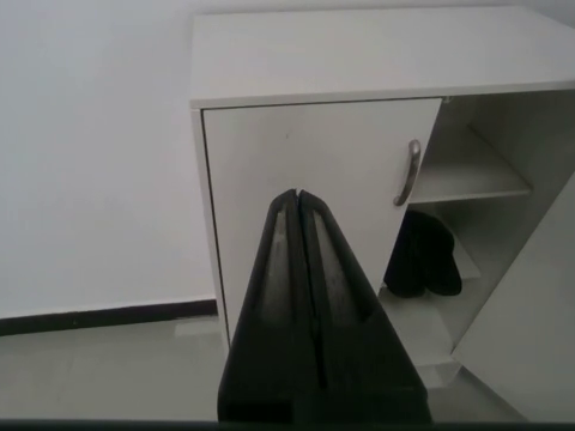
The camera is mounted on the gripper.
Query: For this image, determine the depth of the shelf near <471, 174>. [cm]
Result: The camera is 63.1 cm from the shelf near <471, 174>.
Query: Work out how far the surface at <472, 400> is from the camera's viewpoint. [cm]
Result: Looks like 93.5 cm.
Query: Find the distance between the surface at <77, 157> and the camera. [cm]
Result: About 67.0 cm from the camera.
